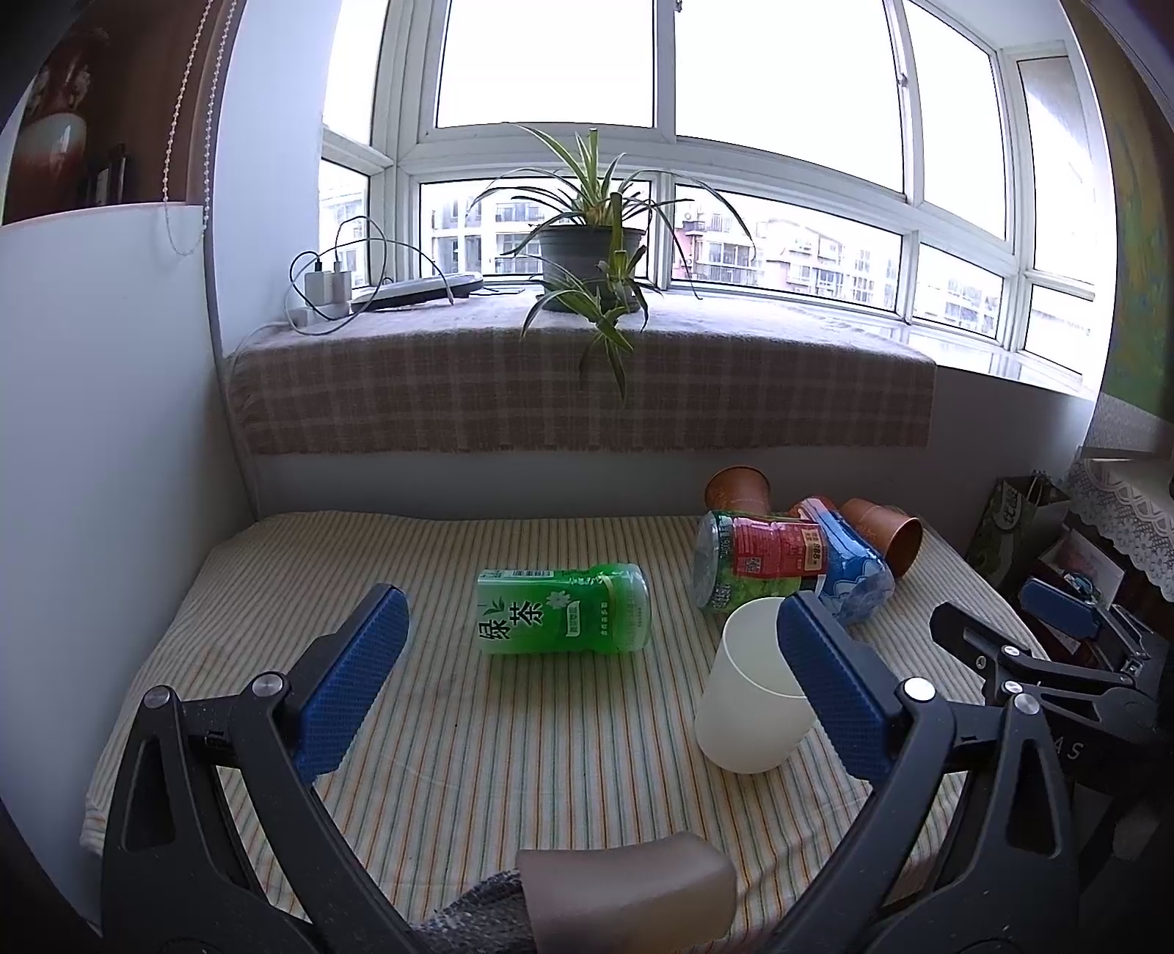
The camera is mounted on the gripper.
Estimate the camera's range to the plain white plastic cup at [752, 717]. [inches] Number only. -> 7.5
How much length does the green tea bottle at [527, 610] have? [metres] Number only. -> 0.115
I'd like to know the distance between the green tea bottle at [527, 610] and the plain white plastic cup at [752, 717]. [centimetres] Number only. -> 15.6
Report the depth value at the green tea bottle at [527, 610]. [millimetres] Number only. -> 283
